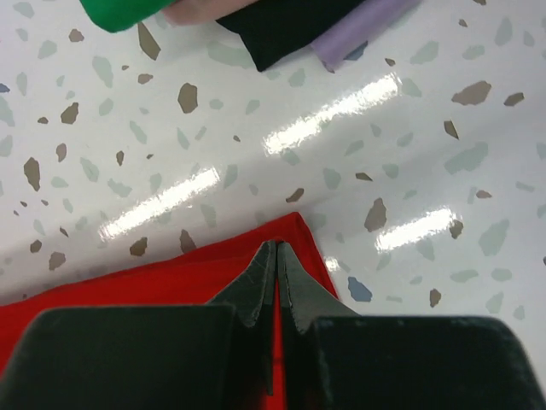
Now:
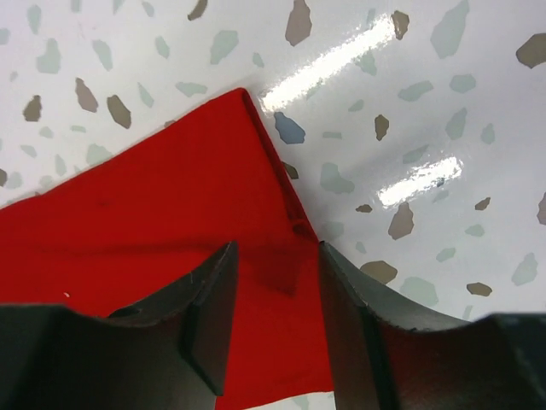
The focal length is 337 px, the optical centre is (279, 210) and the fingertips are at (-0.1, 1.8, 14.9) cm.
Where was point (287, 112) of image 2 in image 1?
[358, 277]
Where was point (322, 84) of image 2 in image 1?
[389, 262]
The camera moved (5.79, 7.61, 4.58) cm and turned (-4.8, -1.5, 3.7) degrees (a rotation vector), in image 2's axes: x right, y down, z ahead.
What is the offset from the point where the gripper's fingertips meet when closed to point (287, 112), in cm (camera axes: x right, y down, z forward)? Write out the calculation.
Match in image 1: (358, 277)
Lens distortion: small
Corrected for the turn = (358, 277) rotated by (4.8, 1.5, -3.7) degrees = (370, 243)
Disparity in y = 243 - 112 = 131 px
Pixels from centre = 243 - 210 = 33 px
Depth = (focal length * move down - pixels from centre * move ahead) / disparity = (337 * 7.61 - 33 * 4.58) / 131 = (2564.57 - 151.14) / 131 = 2413.43 / 131 = 18.4 cm
Right of the camera = (x - centre x) * depth / focal length = (287 - 279) * 18.4 / 337 = 0.4 cm
Down from the camera = (y - centre y) * depth / focal length = (112 - 210) * 18.4 / 337 = -5.4 cm
From the fingertips = (right, down, depth) - fingertips = (0.4, -5.4, 18.4) - (-0.1, 1.8, 14.9) = (0.5, -7.2, 3.5) cm
Would closing now pinch that exact spot? no
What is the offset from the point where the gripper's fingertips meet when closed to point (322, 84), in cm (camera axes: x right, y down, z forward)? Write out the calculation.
Match in image 1: (389, 262)
Lens distortion: small
Corrected for the turn = (389, 262) rotated by (4.8, 1.5, -3.7) degrees = (400, 226)
Disparity in y = 226 - 84 = 142 px
Pixels from centre = 226 - 210 = 16 px
Depth = (focal length * move down - pixels from centre * move ahead) / disparity = (337 * 7.61 - 16 * 4.58) / 142 = (2564.57 - 73.28) / 142 = 2491.29 / 142 = 17.5 cm
Right of the camera = (x - centre x) * depth / focal length = (322 - 279) * 17.5 / 337 = 2.2 cm
Down from the camera = (y - centre y) * depth / focal length = (84 - 210) * 17.5 / 337 = -6.5 cm
From the fingertips = (right, down, depth) - fingertips = (2.2, -6.5, 17.5) - (-0.1, 1.8, 14.9) = (2.3, -8.3, 2.6) cm
Would closing now pinch that exact spot? no
